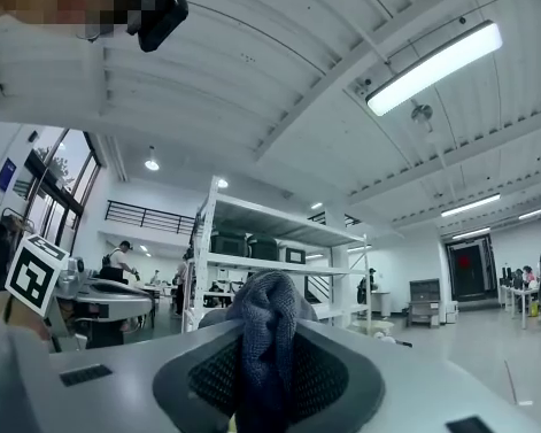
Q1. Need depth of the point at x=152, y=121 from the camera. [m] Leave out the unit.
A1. 1.67

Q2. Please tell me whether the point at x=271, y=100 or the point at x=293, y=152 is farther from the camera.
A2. point at x=293, y=152

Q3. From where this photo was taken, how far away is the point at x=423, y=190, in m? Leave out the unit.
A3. 2.57

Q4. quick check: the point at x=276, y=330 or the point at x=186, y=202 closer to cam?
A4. point at x=276, y=330

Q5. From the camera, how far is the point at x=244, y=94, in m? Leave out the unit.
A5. 1.47

